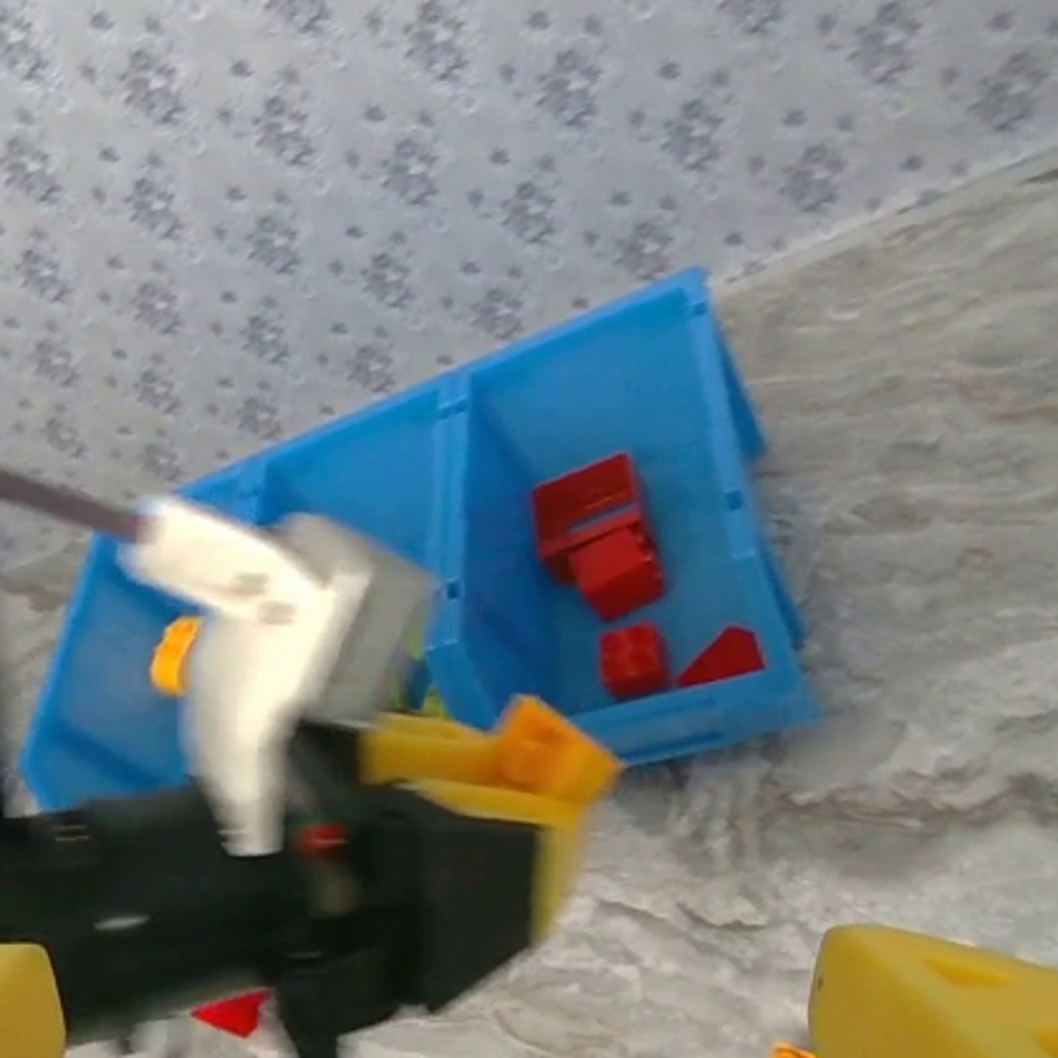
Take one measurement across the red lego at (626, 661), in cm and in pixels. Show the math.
Physical size ≈ 3.3 cm
Edges: (602, 666), (664, 656)
Size in the image = √((664 − 602)² + (666 − 656)²) = 63 px
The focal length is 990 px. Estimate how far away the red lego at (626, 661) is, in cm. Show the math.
Distance = focal length × physical size ÷ size in the image = 990 × 3.3 ÷ 63 = 51.9 cm
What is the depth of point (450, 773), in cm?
29.5
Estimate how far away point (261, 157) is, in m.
0.66
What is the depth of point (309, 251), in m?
0.71
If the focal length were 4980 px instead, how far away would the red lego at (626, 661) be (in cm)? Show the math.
Distance = focal length × physical size ÷ size in the image = 4980 × 3.3 ÷ 63 = 260.9 cm
